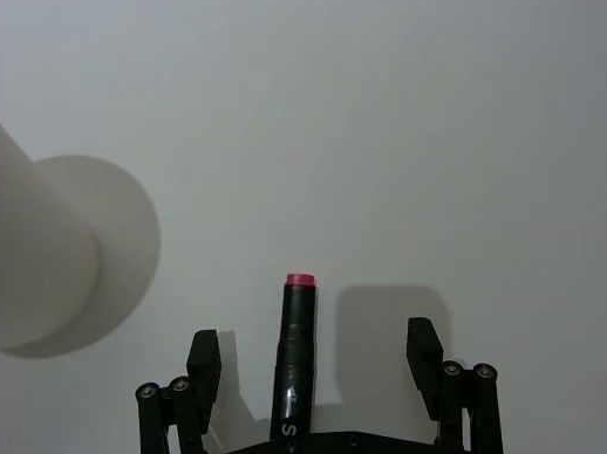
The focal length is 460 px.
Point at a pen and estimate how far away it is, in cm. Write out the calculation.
Location: (294, 359)
Edges: (276, 355), (315, 358)
Size in pixels = √((315 − 276)² + (358 − 355)²) = 39 px
Physical size ≈ 1.6 cm
Depth = focal length × physical size / size in pixels = 460 × 1.6 / 39 = 18.9 cm
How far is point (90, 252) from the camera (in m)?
0.20
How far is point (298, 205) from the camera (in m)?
0.23
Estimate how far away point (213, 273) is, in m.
0.21
